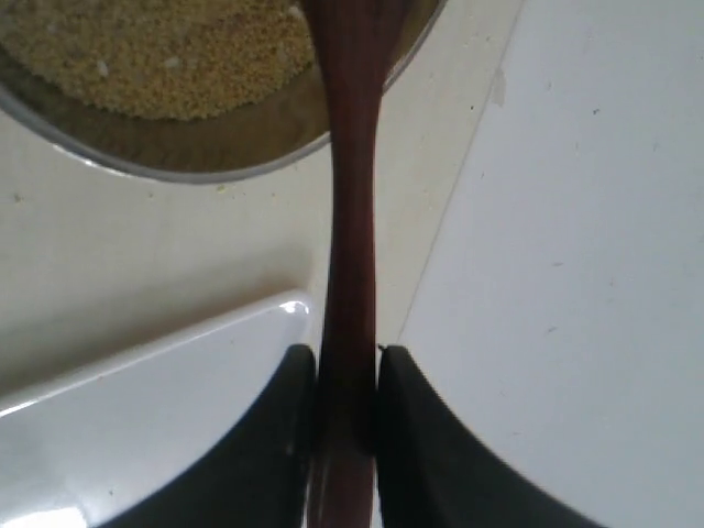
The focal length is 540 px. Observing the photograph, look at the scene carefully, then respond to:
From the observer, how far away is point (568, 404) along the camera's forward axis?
383 millimetres

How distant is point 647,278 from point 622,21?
0.471 ft

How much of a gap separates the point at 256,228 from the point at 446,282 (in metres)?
0.213

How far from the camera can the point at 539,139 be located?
340 millimetres

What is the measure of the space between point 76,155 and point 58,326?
0.132 m

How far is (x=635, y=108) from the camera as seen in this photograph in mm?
295

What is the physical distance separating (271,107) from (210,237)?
0.330 ft

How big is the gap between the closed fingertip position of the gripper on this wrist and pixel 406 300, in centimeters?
33.9

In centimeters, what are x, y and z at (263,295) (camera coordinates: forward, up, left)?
(30.1, -3.0, 4.8)

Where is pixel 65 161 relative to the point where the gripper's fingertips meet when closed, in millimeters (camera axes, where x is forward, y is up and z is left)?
(57, 58, 92)

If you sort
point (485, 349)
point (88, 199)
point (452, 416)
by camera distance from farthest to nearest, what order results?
point (485, 349) → point (88, 199) → point (452, 416)

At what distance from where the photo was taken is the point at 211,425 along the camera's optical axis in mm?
339

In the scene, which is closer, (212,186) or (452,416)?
(452,416)

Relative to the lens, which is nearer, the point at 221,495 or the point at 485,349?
the point at 221,495

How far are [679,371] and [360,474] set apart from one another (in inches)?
11.48

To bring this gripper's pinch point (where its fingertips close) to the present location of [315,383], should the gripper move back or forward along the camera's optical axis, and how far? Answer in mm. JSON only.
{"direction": "back", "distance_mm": 20}

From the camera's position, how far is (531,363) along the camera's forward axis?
1.298ft

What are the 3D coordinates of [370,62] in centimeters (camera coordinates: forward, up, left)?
(9.9, 3.3, -0.4)

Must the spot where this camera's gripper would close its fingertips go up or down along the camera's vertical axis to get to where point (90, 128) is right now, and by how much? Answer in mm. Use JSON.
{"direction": "up", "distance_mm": 56}

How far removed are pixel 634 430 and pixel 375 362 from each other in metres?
0.319

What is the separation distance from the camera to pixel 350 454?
100 mm

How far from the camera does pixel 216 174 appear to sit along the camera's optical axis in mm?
136

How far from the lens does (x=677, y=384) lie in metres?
0.323

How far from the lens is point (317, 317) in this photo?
0.359 m

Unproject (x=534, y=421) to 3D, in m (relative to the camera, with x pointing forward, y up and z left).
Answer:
(0.410, -0.136, -0.138)

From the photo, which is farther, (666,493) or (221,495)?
(666,493)

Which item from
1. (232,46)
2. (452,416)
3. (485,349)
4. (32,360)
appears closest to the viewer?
(452,416)
